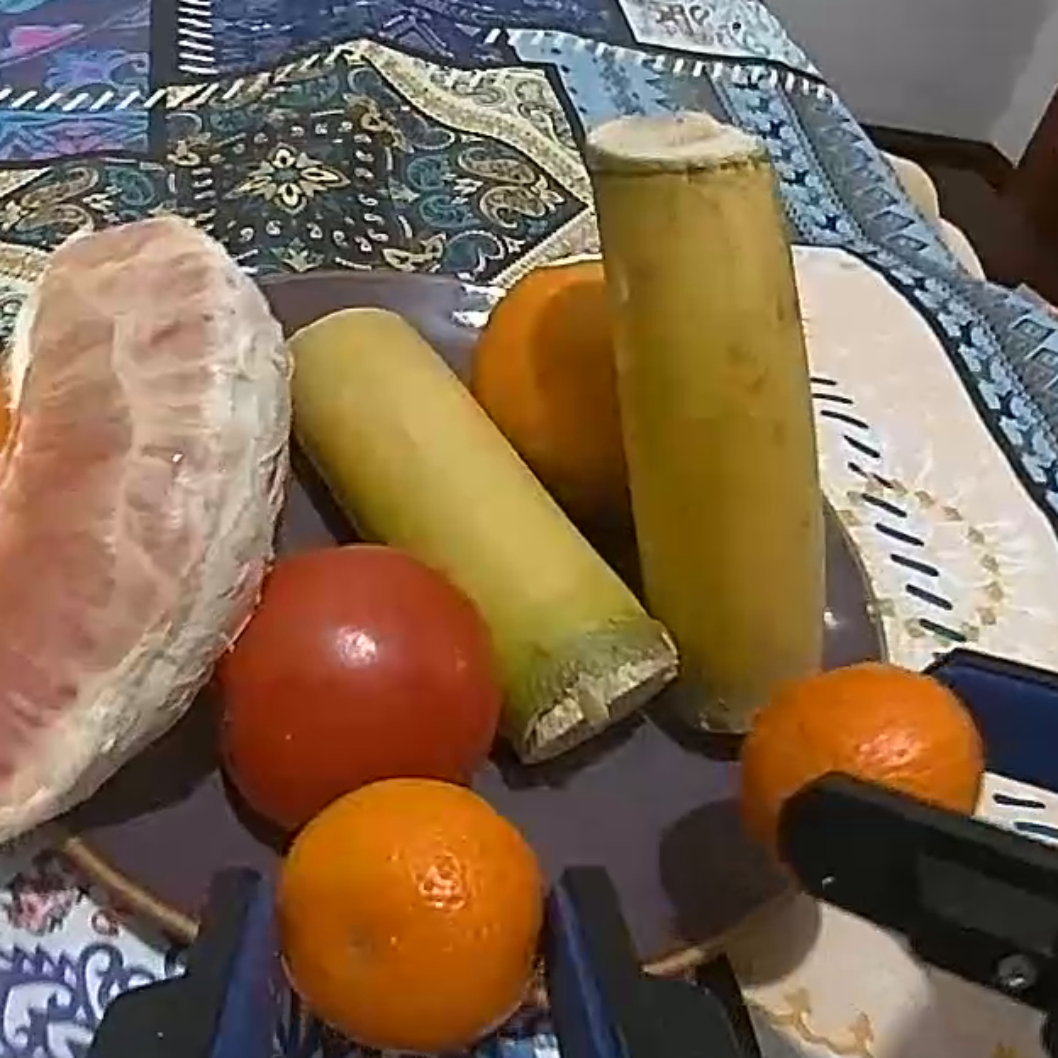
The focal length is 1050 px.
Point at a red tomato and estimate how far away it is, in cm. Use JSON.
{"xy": [363, 668], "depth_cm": 15.7}
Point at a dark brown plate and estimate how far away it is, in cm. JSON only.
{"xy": [646, 799], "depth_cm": 19.7}
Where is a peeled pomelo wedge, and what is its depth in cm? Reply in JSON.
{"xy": [109, 577], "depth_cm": 14.4}
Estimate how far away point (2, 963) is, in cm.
16.1
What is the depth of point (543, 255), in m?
0.321
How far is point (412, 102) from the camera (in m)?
0.352
